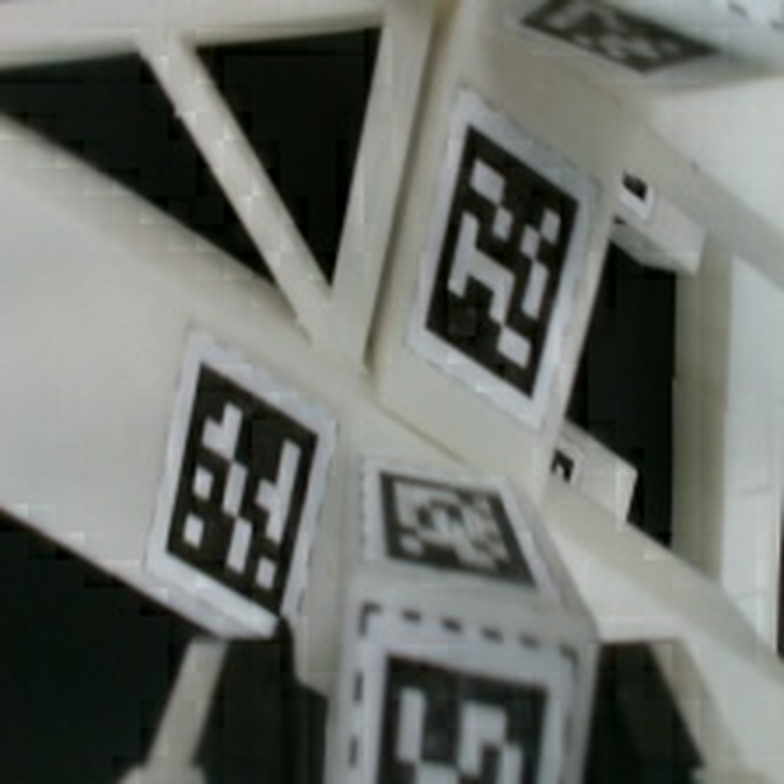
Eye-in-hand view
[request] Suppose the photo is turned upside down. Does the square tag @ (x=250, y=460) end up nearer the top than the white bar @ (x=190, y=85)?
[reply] yes
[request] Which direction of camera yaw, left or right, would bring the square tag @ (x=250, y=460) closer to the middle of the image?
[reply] left
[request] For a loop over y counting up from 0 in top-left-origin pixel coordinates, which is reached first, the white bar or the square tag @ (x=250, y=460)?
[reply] the white bar
